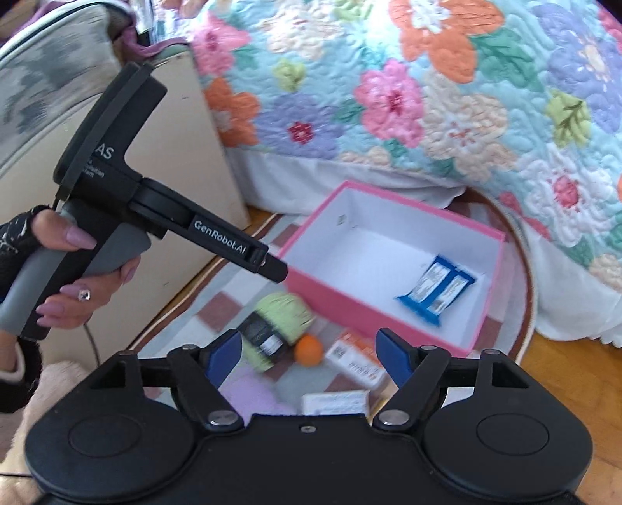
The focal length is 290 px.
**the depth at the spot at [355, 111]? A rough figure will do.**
about 46 cm

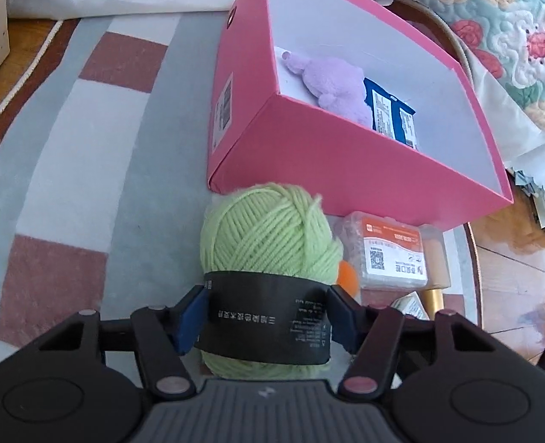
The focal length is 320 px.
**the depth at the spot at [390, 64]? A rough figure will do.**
about 34 cm

